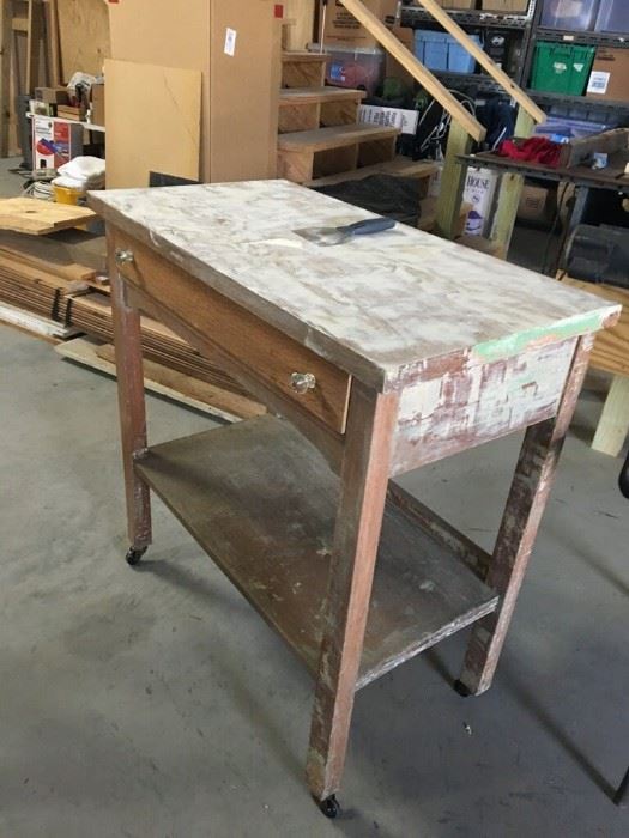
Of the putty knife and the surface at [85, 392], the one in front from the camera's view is the putty knife.
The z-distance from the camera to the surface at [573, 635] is ten feet.
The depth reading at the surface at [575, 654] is ten feet.
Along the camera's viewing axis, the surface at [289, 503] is ten feet out.
